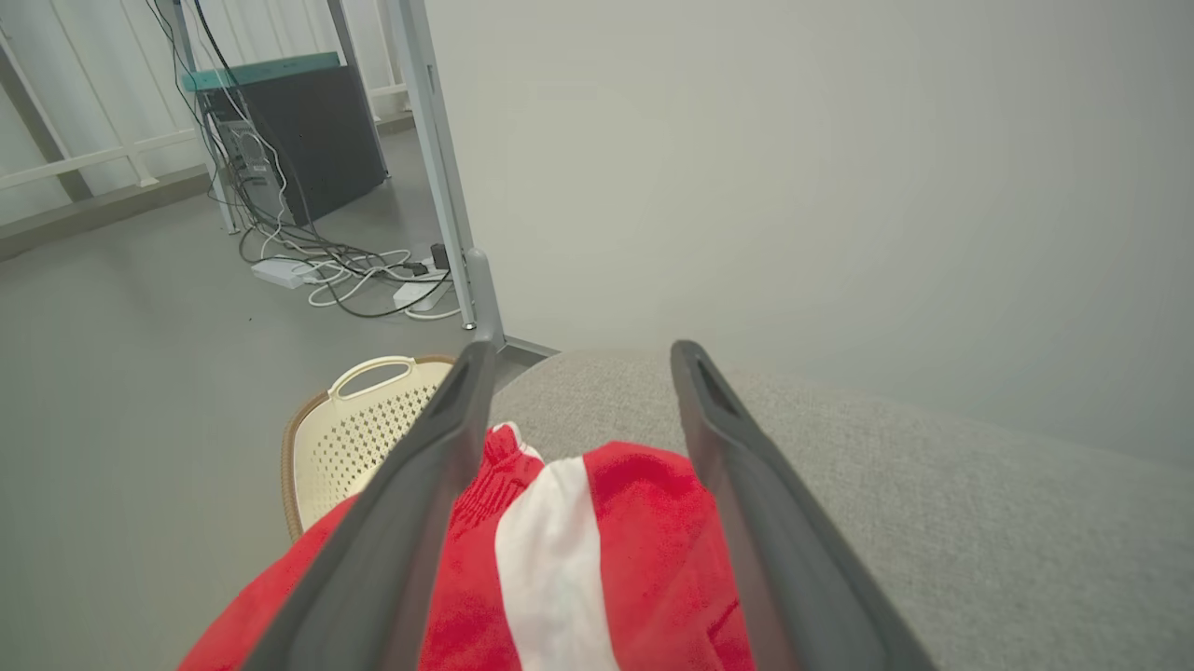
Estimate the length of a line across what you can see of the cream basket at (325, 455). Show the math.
Physical span ≈ 24.6 cm
Endpoints: (284, 509), (401, 357)
Span in the image = √((401 − 284)² + (509 − 357)²) = 192 px
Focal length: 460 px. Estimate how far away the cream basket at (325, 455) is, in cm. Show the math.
Depth = focal length × physical span ÷ span in the image = 460 × 24.6 ÷ 192 = 58.9 cm
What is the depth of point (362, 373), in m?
0.650
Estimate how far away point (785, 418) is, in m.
0.251
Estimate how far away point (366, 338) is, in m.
0.982
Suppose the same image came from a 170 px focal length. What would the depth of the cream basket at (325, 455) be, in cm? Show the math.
Depth = focal length × physical span ÷ span in the image = 170 × 24.6 ÷ 192 = 21.8 cm
